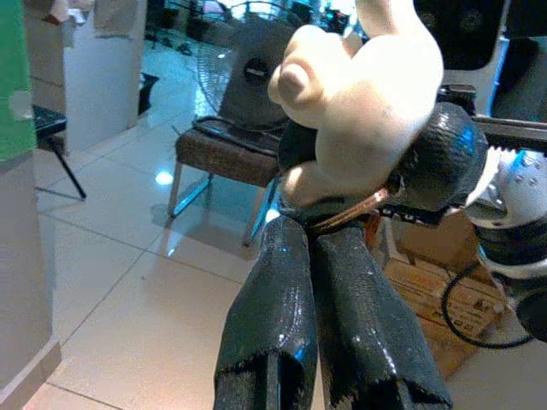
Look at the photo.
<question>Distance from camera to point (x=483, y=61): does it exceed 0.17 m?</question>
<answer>no</answer>
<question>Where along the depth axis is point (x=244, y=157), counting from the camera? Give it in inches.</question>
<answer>42.9 in</answer>
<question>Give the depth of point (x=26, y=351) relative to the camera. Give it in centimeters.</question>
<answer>76.6 cm</answer>
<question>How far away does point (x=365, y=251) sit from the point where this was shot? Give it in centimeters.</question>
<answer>7.8 cm</answer>
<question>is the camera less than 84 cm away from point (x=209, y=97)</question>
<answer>no</answer>
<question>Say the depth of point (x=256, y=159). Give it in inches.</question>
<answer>43.0 in</answer>
